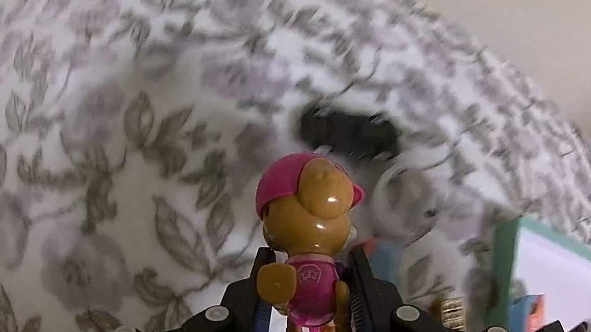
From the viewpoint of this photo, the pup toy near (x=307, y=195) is nine centimetres away.
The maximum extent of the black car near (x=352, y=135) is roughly seven centimetres.
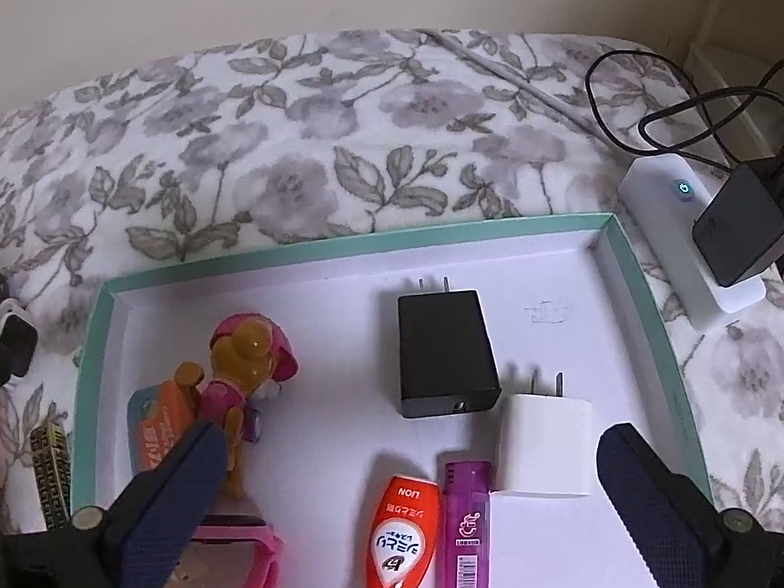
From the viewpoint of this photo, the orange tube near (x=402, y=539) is fifteen centimetres away.
